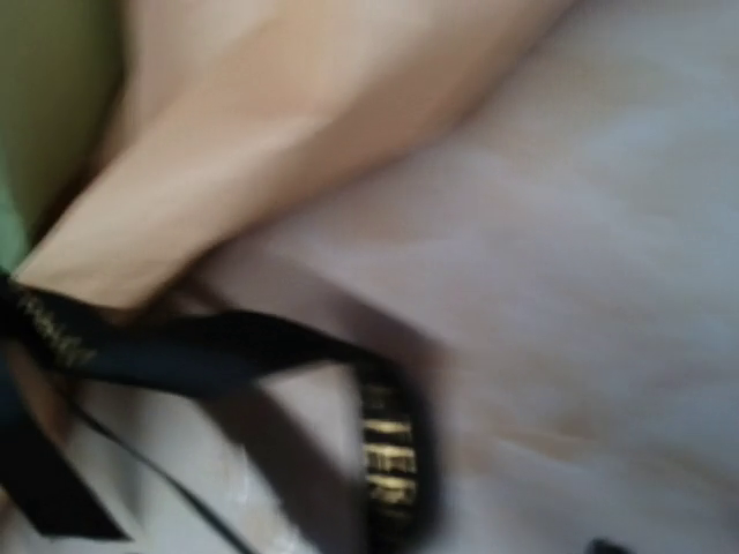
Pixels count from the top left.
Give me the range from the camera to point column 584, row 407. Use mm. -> It's about 137 mm away.
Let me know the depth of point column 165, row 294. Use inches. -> Estimated at 8.4 in.
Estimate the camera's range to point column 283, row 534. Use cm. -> About 17.0 cm from the camera.
